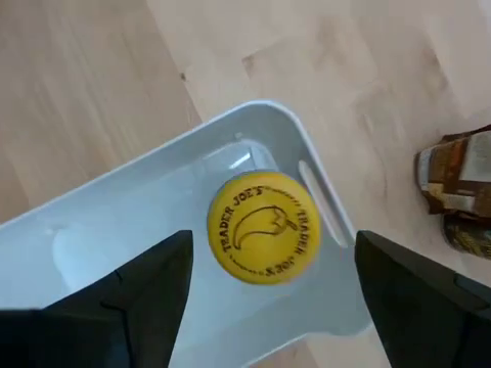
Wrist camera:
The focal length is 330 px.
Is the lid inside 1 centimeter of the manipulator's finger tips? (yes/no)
No
